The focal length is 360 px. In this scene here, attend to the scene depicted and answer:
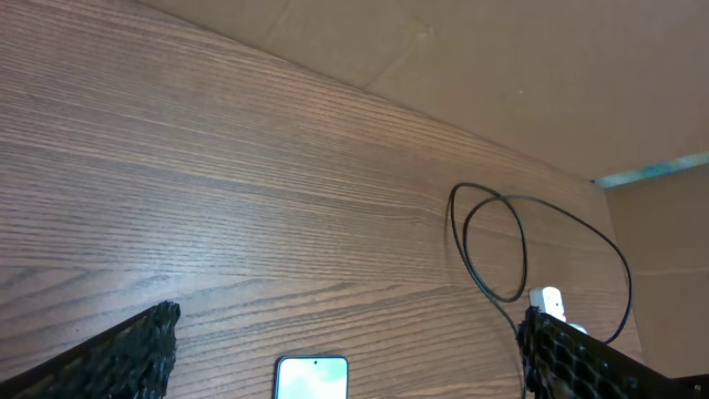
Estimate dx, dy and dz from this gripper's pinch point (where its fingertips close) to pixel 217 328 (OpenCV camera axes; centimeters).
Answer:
(-11.8, 7.7, 21.3)

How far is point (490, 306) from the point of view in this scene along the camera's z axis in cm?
52.5

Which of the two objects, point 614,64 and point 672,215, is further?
point 672,215

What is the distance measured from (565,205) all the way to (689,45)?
375mm

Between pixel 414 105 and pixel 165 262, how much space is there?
391mm

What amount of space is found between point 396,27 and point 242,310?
1.083 feet

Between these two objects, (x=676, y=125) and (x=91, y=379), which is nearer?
(x=91, y=379)

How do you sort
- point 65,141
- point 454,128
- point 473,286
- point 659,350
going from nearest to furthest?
1. point 65,141
2. point 473,286
3. point 454,128
4. point 659,350

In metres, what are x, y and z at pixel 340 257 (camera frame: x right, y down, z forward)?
(-0.016, 0.063, 0.399)

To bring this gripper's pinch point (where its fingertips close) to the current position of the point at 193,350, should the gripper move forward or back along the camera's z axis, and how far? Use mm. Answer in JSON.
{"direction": "forward", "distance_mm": 198}

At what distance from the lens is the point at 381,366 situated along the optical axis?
0.393 metres

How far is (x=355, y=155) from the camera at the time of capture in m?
0.450

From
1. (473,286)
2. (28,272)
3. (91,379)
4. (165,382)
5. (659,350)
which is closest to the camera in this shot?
(91,379)

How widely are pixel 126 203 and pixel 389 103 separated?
13.87 inches

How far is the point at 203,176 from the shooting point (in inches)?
13.21

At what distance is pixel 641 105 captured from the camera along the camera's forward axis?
21.77 inches

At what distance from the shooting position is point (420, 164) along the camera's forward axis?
1.697 ft

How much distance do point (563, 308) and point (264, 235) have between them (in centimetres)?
56.9

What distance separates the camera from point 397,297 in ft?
1.411

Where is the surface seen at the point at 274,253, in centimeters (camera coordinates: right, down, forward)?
(-8.0, 5.2, 35.6)

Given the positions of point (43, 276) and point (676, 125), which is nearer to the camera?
point (43, 276)

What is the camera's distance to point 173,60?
34.8cm

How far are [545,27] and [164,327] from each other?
0.461 m

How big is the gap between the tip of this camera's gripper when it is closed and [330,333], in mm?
292

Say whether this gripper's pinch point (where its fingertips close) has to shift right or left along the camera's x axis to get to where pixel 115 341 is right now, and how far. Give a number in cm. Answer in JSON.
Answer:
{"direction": "left", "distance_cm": 4.8}

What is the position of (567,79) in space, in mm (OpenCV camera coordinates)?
(289, -165, 486)

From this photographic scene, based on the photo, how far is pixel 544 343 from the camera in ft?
0.292
